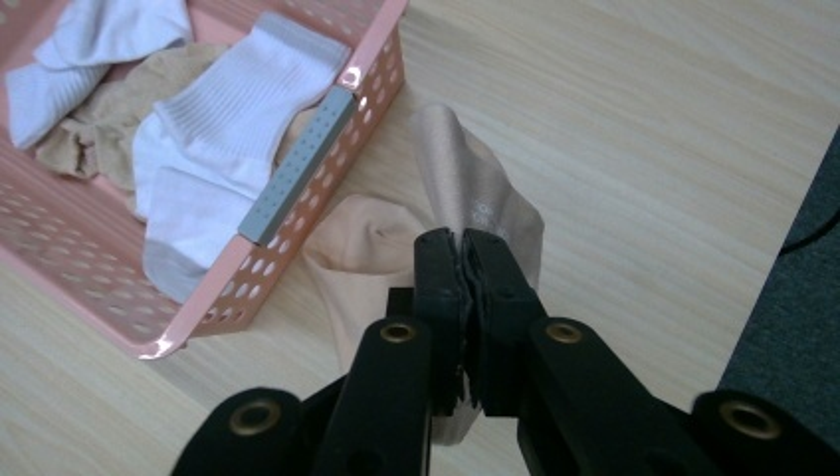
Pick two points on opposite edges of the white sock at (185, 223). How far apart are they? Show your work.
Physical size ≈ 6.7 cm
Edge pixels: (156, 284), (207, 181)
Size in pixels = sqrt((207 - 156)^2 + (284 - 181)^2) = 115 px
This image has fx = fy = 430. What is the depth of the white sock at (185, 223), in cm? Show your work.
Distance = focal length * physical size / size in pixels = 430 * 6.7 / 115 = 25.1 cm
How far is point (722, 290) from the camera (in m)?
0.241
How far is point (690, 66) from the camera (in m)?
0.268
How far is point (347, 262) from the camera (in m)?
0.242
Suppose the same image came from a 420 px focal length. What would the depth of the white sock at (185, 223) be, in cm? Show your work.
Distance = focal length * physical size / size in pixels = 420 * 6.7 / 115 = 24.5 cm
